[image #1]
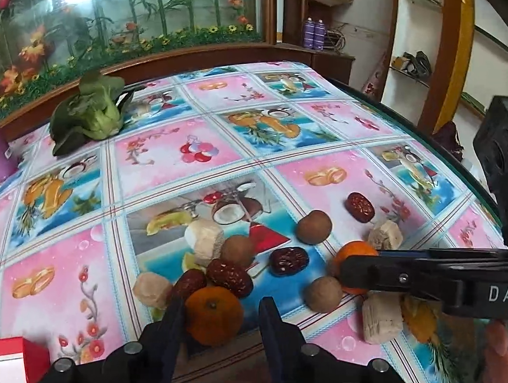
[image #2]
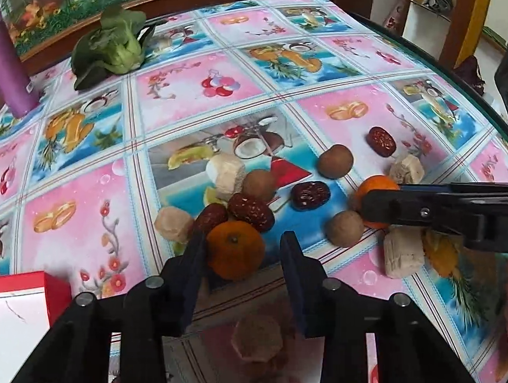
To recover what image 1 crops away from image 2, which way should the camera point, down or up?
Down
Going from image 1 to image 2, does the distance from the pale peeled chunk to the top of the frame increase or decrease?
Decrease
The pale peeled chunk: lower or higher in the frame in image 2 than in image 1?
Higher
